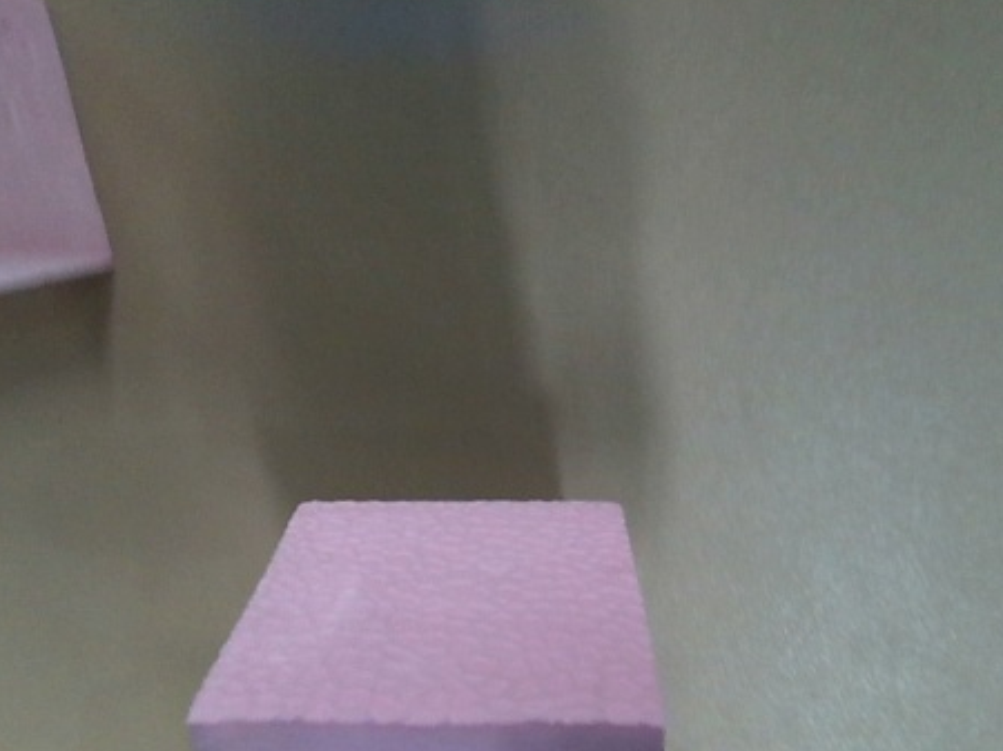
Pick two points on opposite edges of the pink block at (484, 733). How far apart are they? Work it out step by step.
Real size: about 5.6 cm
Edge pixels: (192, 733), (663, 733)
Size in pixels = 663 - 192 = 471 px
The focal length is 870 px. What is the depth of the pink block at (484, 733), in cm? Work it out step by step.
Depth = focal length * real size / size in pixels = 870 * 5.6 / 471 = 10.3 cm
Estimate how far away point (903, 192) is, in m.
0.186
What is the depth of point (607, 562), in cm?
13.7
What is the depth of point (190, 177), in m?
0.203
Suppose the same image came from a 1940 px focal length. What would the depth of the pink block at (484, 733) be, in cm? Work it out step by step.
Depth = focal length * real size / size in pixels = 1940 * 5.6 / 471 = 23.1 cm
